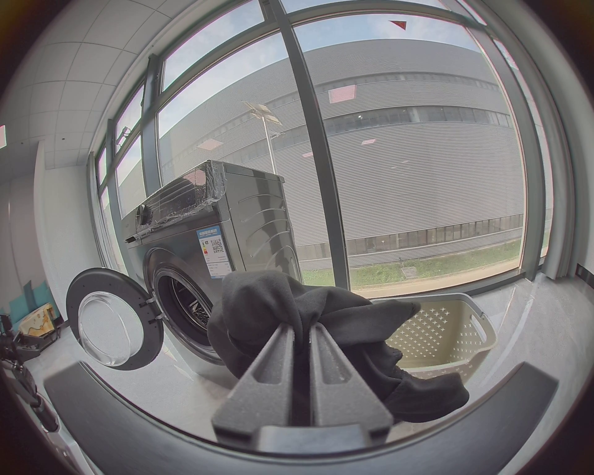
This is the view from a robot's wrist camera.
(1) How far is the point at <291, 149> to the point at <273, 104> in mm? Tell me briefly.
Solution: It comes to 341 millimeters.
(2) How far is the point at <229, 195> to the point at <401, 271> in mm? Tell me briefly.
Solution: It comes to 905 millimeters.
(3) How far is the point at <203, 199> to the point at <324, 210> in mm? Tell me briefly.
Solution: It comes to 567 millimeters.
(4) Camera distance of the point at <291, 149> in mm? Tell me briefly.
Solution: That's 832 millimeters.
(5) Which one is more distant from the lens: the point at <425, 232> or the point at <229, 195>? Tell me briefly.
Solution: Probably the point at <425, 232>.
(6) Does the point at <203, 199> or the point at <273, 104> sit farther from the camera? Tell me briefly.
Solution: The point at <273, 104> is deeper.
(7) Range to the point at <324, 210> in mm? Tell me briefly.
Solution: I'd say 747 millimeters.
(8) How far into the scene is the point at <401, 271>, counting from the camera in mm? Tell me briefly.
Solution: Depth: 793 millimeters.
